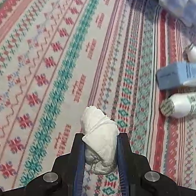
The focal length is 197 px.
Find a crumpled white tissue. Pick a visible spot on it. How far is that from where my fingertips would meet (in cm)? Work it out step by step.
Where the fingertips would meet: pixel (102, 140), depth: about 13.1 cm
Crumpled white tissue: pixel (100, 139), depth: about 11.8 cm
Forward = object depth - fingertip depth = 11.8 - 13.1 = -1.3 cm
Right of the fingertips: about -0.1 cm
Down from the fingertips: about -0.4 cm
Distance = sqrt(forward^2 + right^2 + down^2) = sqrt((-1.3)^2 + (-0.1)^2 + (-0.4)^2) = 1.4 cm
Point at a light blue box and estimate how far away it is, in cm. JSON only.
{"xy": [185, 75], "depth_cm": 28.6}
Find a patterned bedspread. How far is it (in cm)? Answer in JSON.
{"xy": [51, 53], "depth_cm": 25.3}
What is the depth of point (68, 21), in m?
0.289
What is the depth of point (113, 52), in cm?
30.4
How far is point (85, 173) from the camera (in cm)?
20.8
